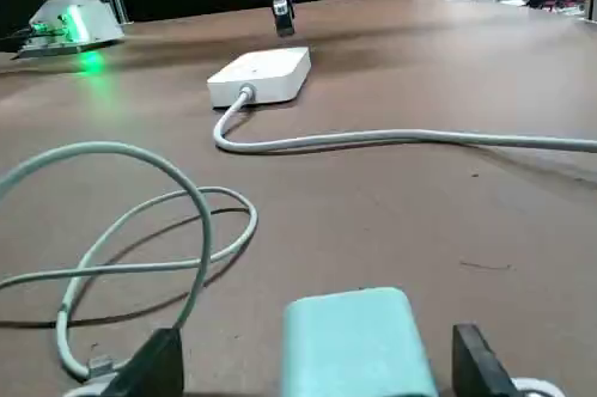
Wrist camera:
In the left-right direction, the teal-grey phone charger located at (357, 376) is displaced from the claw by 0.5 inches right.
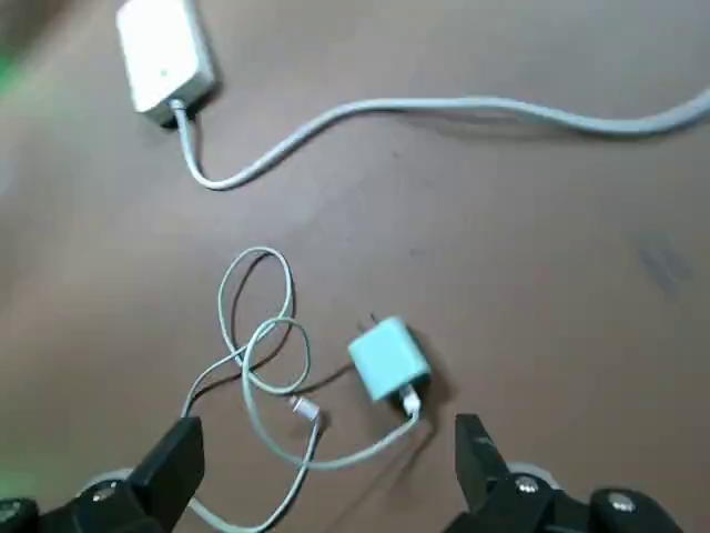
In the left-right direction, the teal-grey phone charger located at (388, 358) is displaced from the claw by 1.2 inches right.
